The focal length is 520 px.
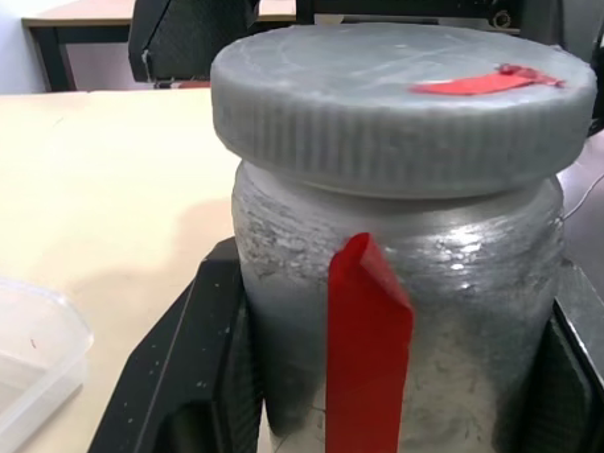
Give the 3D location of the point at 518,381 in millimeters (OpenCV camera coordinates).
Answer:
(29, 20, 67)

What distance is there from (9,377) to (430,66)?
0.275 m

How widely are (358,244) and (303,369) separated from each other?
21 mm

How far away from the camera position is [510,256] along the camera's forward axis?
0.195 ft

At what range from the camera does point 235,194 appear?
7.0cm

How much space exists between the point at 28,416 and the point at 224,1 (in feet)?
0.665

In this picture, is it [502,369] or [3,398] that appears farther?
[3,398]

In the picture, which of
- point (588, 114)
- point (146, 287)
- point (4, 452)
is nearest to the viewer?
point (588, 114)

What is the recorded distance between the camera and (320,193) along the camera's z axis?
6.0 cm

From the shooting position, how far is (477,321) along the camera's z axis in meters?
0.060

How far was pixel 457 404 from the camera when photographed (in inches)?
2.56

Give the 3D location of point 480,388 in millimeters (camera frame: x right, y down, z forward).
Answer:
(23, 21, 65)

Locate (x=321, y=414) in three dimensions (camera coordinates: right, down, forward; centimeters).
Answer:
(0.3, 2.5, 7.1)

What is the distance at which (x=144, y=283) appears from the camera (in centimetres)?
32.5

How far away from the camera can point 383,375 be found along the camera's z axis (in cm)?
6.2

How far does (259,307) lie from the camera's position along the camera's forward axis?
0.229 ft

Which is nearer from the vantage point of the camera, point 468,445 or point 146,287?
point 468,445

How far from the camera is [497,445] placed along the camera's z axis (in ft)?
0.237

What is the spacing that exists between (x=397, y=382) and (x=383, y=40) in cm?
4.8

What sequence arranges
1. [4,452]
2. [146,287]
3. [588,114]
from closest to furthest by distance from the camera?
[588,114], [4,452], [146,287]

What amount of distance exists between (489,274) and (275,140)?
0.094ft

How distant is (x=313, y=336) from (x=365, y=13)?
0.101m

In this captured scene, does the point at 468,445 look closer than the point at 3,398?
Yes
